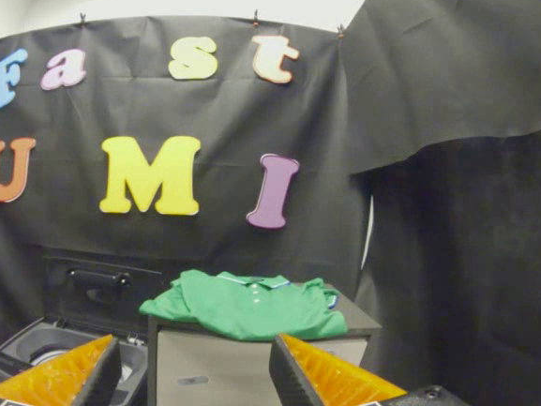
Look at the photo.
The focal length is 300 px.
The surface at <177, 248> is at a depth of 1.045m.
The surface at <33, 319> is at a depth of 0.910m.
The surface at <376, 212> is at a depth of 1.042m.
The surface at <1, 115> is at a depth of 0.872m.
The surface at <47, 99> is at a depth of 0.940m.
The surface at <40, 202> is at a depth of 0.936m.
